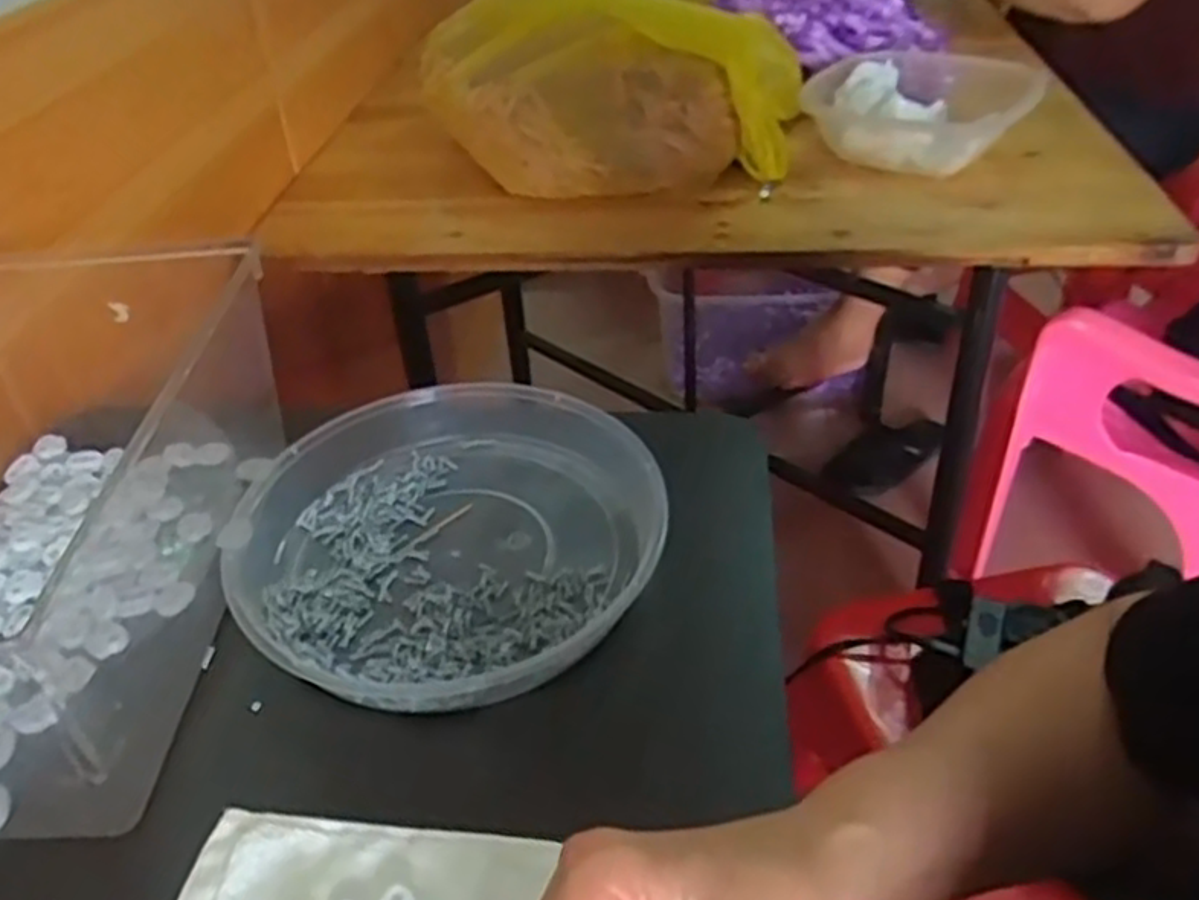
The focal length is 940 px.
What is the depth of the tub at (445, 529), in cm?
52.4
